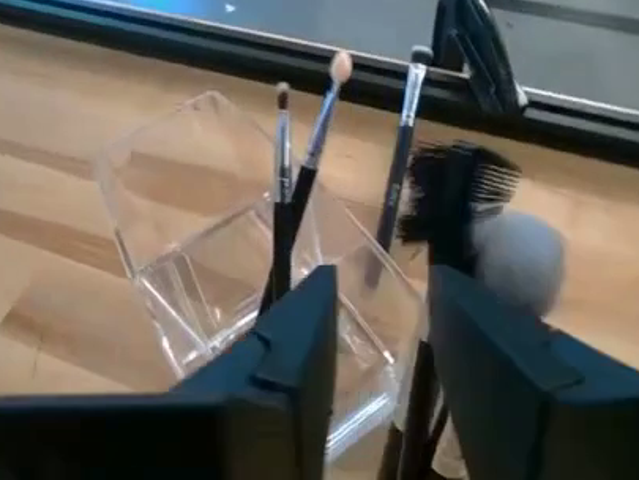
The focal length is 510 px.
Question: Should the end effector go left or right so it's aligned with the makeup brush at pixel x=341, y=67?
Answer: left

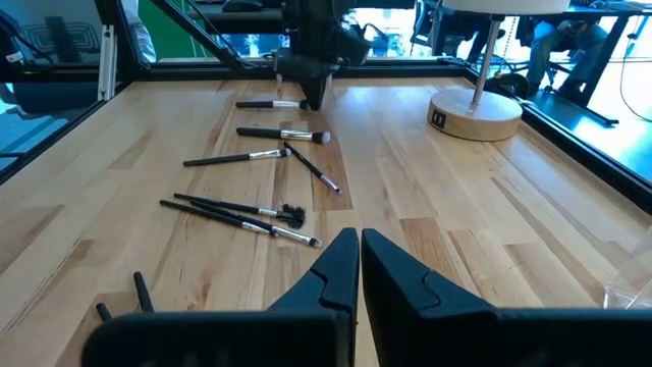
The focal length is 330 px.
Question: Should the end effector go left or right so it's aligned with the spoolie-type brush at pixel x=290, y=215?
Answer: left

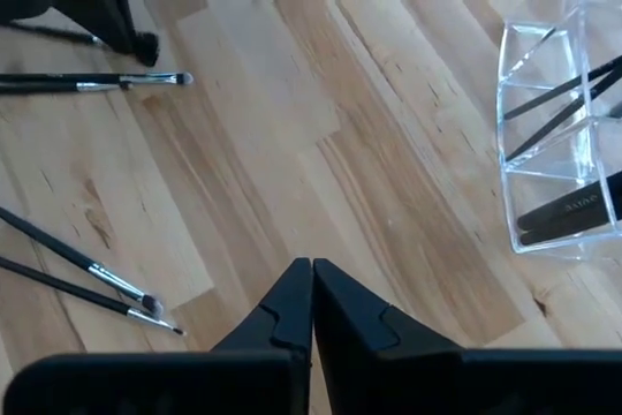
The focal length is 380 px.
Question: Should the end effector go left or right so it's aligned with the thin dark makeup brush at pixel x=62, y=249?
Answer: left

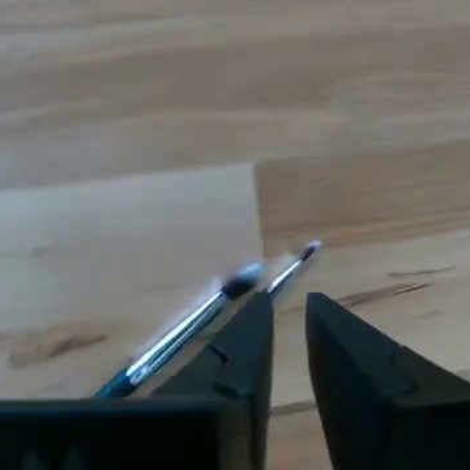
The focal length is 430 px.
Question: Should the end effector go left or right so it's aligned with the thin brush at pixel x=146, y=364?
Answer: left

